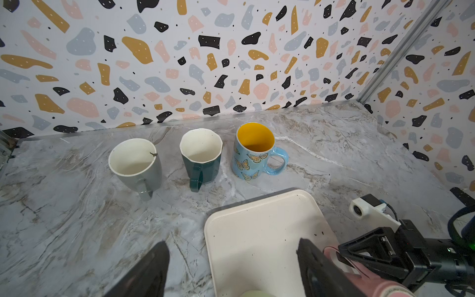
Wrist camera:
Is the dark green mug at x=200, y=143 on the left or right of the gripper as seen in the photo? left
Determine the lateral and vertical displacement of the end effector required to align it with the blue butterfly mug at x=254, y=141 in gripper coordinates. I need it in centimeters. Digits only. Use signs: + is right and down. [5.4, 6.6]
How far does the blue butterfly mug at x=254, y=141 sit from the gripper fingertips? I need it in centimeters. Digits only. 32.7
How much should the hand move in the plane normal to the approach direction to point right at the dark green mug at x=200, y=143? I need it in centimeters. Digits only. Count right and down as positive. [-7.2, 5.8]
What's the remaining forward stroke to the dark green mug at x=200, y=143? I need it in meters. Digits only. 0.287
